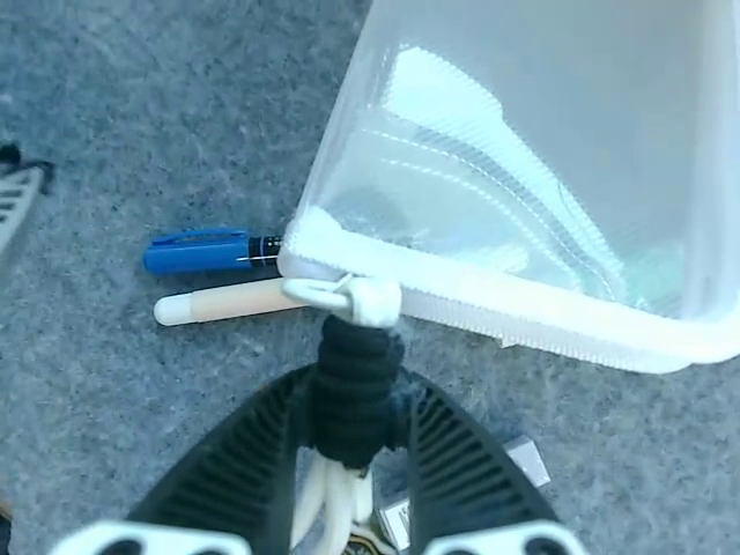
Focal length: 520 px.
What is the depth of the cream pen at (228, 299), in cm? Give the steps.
True span ≈ 1.2 cm
Edges: (226, 286), (231, 316)
Span in pixels = √((231 - 226)² + (316 - 286)²) = 30 px
Distance from the camera = focal length · true span / span in pixels = 520 · 1.2 / 30 = 20.8 cm
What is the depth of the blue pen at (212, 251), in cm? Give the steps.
True span ≈ 1.6 cm
Edges: (211, 229), (214, 270)
Span in pixels = √((214 - 211)² + (270 - 229)²) = 41 px
Distance from the camera = focal length · true span / span in pixels = 520 · 1.6 / 41 = 20.3 cm
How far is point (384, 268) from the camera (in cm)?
13.1
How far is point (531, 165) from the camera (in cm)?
19.5
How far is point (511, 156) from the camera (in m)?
0.195
